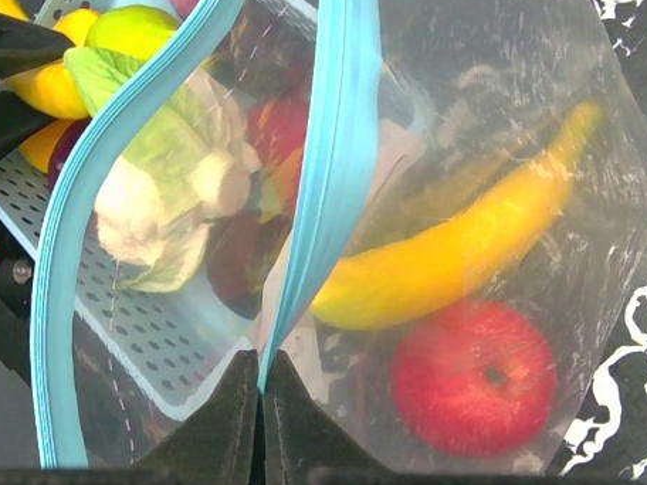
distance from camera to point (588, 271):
32.6 centimeters
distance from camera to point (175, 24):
37.0 centimeters
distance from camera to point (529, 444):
31.6 centimeters
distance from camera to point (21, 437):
46.1 centimeters
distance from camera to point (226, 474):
7.5 centimeters
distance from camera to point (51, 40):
34.5 centimeters
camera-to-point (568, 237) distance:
32.5 centimeters
